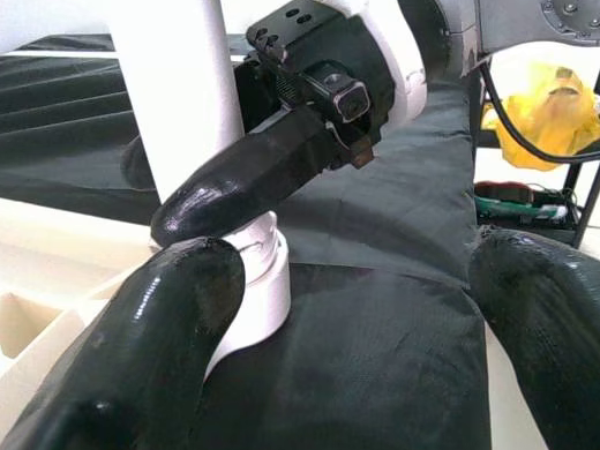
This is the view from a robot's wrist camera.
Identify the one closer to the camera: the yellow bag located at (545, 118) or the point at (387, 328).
The point at (387, 328).

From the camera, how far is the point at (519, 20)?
19.2 centimetres.

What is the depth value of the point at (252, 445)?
19.8 centimetres.

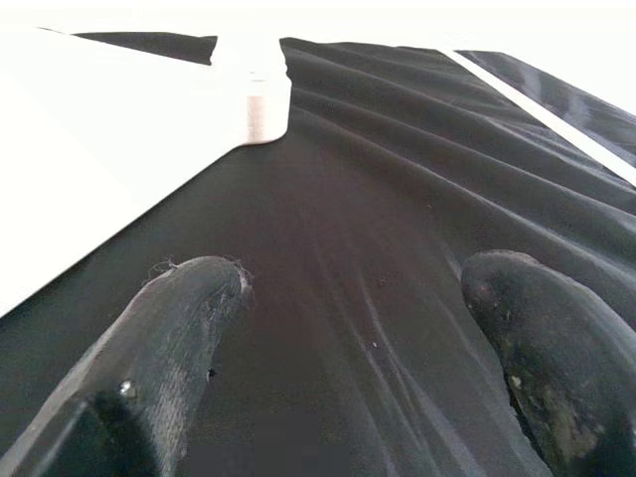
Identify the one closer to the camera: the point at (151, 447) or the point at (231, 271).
The point at (151, 447).

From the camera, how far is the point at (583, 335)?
6.5 centimetres.

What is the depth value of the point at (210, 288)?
8.1 centimetres.

